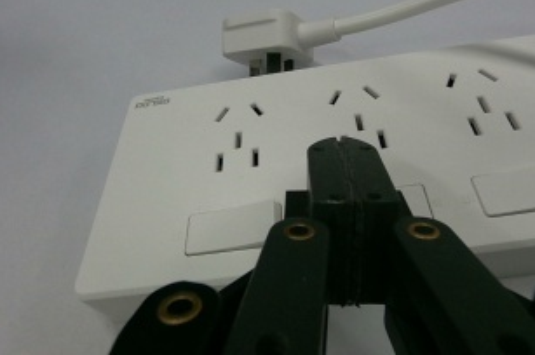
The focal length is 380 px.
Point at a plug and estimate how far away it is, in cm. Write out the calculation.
Pixel: (269, 39)
Endpoints: (224, 48), (333, 31)
Size in pixels = sqrt((333 - 224)^2 + (48 - 31)^2) = 110 px
True size: about 4.8 cm
Depth = focal length * true size / size in pixels = 380 * 4.8 / 110 = 16.6 cm
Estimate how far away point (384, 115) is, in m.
0.134
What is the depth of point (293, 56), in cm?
16.9
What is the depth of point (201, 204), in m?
0.122
